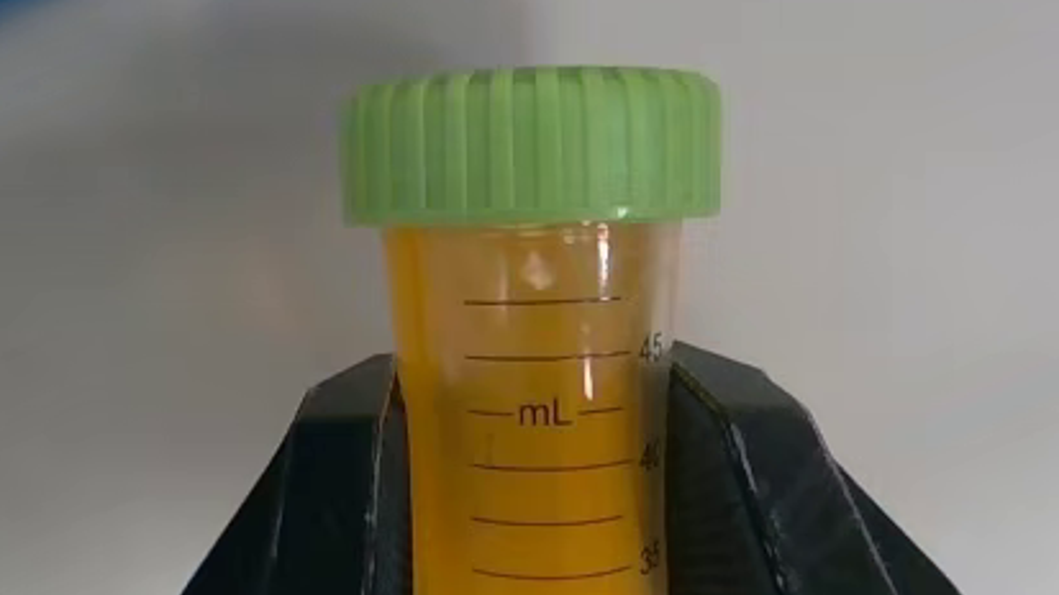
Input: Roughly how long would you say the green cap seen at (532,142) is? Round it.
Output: 3 cm.
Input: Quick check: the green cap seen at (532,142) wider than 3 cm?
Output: No.
